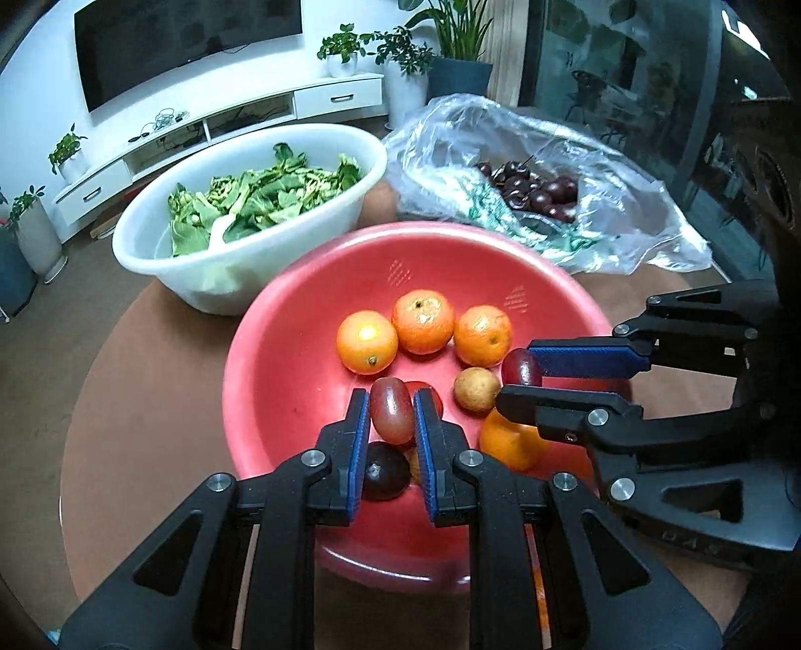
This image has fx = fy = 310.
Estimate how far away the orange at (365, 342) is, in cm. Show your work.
Physical size ≈ 3.7 cm
Endpoints: (339, 356), (393, 329)
Size in the image = √((393 - 339)² + (356 - 329)²) = 60 px
Distance from the camera = focal length × physical size / size in the image = 310 × 3.7 / 60 = 19.1 cm
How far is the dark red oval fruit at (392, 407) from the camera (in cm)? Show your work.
Physical size ≈ 3.2 cm
Endpoints: (392, 377), (392, 444)
Size in the image = 444 - 377 = 67 px
Distance from the camera = focal length × physical size / size in the image = 310 × 3.2 / 67 = 14.8 cm
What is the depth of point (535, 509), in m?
0.06
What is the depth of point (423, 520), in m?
0.14
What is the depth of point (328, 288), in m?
0.20
